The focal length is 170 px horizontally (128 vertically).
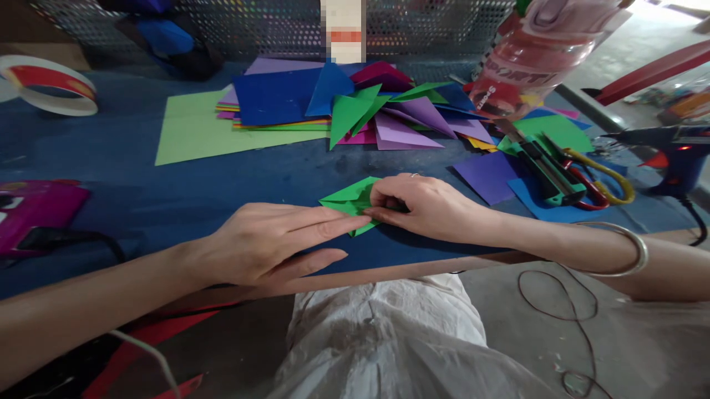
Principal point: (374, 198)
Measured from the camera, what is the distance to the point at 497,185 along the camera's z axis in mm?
233

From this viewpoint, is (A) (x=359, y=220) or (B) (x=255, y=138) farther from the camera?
(B) (x=255, y=138)

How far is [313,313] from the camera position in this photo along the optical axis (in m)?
0.37

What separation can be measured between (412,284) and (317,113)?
481mm

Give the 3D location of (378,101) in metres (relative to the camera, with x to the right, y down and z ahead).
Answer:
(0.006, -0.190, 0.255)

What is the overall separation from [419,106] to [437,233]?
0.23 m

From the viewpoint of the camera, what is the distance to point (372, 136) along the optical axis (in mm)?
269

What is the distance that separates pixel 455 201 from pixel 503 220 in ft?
0.15

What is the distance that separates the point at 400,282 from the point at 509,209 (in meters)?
0.31

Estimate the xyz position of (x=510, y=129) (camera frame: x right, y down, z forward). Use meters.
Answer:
(0.203, -0.139, 0.261)

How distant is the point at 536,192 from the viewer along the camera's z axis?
226mm

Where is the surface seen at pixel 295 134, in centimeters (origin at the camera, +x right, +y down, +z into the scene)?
(-12.2, -13.3, 26.7)

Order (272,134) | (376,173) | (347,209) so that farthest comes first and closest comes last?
(272,134)
(376,173)
(347,209)

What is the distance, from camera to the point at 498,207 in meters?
0.22

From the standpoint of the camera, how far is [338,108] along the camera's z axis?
26.9 cm

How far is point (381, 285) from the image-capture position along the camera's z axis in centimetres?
37.6

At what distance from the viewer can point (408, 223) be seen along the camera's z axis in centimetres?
17.0

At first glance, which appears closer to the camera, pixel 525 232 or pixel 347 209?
pixel 525 232

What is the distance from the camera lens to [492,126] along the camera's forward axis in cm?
29.1

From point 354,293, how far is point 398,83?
1.724ft

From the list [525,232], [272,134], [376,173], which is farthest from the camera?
[272,134]

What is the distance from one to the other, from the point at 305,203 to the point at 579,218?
12.98 inches

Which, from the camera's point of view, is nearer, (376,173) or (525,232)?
(525,232)
